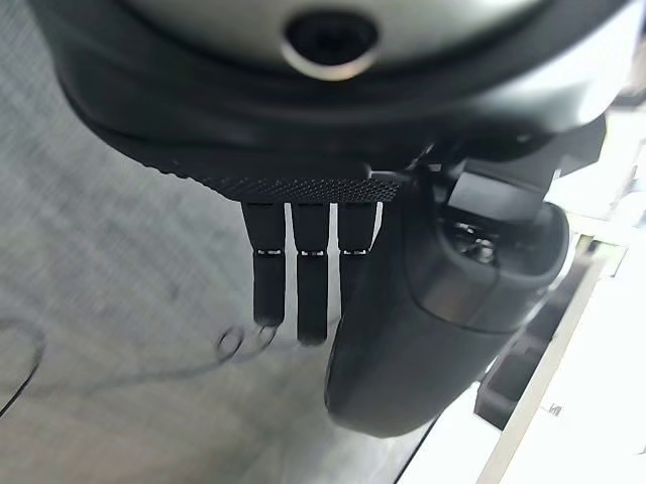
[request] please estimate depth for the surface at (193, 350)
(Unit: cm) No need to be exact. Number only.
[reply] 68
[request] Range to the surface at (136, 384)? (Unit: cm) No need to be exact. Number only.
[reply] 62
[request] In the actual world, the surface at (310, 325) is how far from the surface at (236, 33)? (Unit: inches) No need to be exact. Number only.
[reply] 5
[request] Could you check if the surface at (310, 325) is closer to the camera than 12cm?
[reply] No
